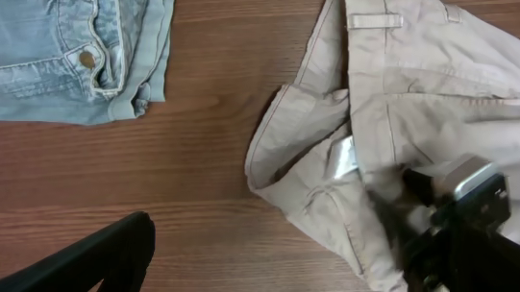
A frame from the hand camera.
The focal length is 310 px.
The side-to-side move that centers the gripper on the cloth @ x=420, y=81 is 127 millimeters to the right.
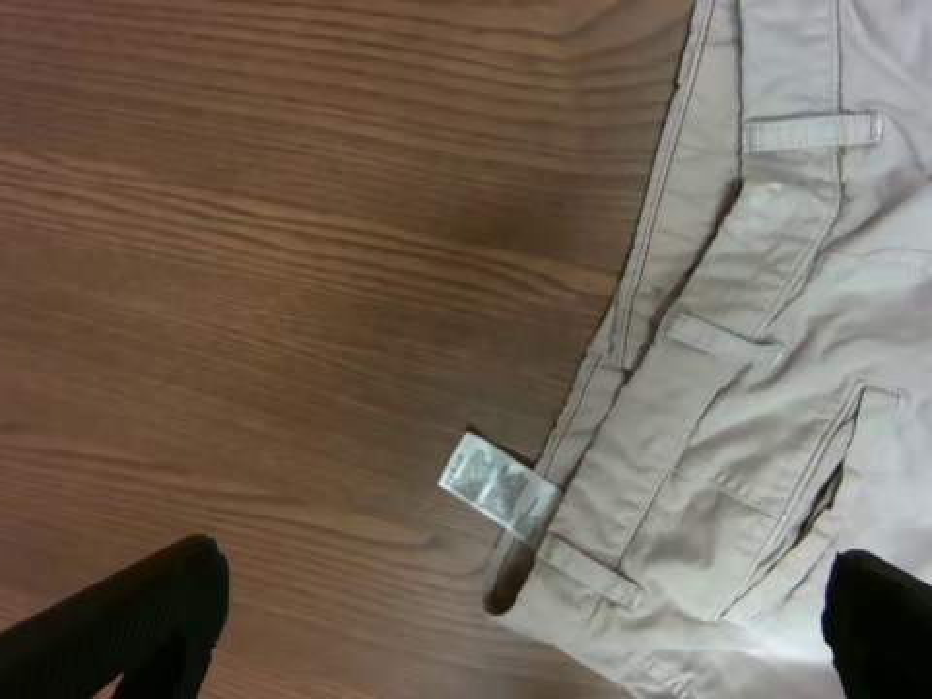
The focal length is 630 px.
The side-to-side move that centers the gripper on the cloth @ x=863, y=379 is 154 millimeters to the right.
